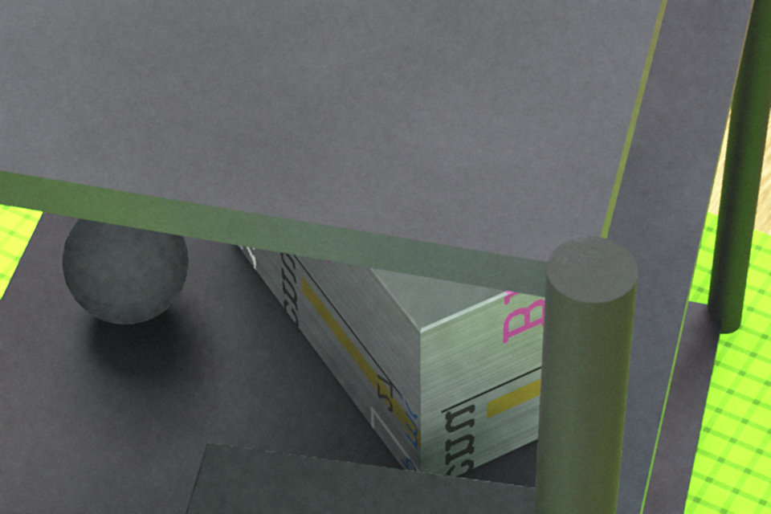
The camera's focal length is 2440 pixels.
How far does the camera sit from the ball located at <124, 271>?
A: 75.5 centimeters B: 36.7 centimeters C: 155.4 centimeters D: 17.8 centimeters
A
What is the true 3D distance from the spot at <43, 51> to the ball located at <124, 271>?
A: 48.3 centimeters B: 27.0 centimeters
B
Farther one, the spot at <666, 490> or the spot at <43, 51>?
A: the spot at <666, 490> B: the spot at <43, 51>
A
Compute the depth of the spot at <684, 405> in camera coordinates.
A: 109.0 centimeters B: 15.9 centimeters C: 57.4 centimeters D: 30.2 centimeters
A
